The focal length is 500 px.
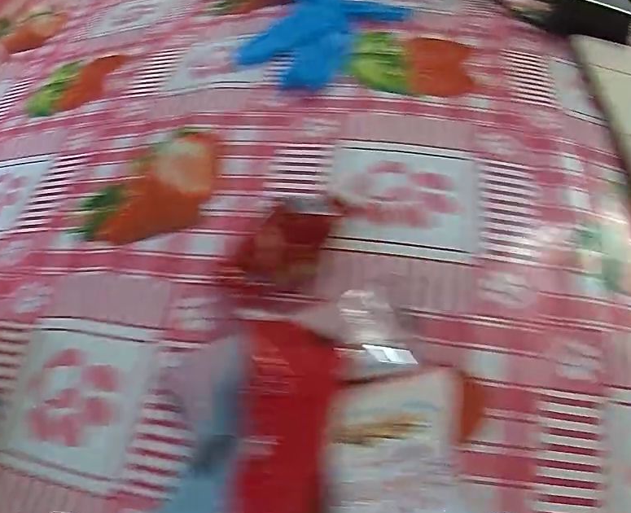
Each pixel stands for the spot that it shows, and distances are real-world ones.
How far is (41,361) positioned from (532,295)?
21.3 centimetres

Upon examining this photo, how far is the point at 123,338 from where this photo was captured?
200 mm

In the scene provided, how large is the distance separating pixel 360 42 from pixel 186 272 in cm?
20.4

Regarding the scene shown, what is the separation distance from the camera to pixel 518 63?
0.966 feet

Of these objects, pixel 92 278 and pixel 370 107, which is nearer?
pixel 92 278

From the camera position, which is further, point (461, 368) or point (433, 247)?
point (433, 247)

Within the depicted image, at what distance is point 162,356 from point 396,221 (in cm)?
11.5

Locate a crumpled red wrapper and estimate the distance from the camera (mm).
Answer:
[289, 245], 187 mm

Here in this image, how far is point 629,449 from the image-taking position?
0.149 metres

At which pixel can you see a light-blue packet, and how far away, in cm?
(199,485), 14.0 cm

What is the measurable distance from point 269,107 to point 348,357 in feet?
0.556

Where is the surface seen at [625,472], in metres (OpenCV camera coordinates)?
(0.115, 0.070, 0.144)

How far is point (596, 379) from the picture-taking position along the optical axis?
0.550 feet

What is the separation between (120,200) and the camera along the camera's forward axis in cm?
25.0

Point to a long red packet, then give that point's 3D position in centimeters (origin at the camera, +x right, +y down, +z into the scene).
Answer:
[284,448], at (-0.8, 5.3, 13.2)

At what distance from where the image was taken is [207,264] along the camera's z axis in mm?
218

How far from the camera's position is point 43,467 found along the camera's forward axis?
0.167m

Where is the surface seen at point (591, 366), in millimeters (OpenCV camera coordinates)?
(108, 36, 171)

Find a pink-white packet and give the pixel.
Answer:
(399, 481)

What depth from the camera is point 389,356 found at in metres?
0.177

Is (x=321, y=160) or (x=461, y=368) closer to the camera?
(x=461, y=368)
